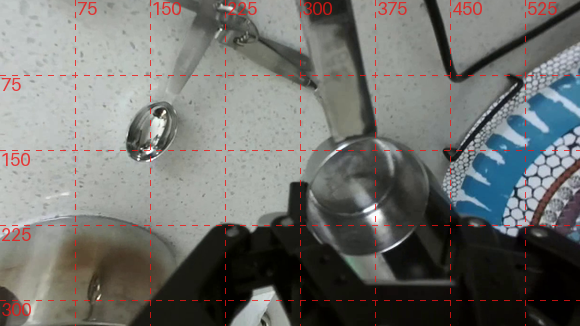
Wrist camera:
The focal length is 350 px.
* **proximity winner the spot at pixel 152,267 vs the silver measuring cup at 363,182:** the silver measuring cup at 363,182
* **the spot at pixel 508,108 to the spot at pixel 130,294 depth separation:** 8.7cm
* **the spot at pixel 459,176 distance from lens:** 36.7cm
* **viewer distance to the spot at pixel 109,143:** 26.0cm
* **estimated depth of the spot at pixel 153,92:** 24.5cm
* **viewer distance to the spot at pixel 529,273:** 11.3cm
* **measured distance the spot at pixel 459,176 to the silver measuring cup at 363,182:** 24.1cm
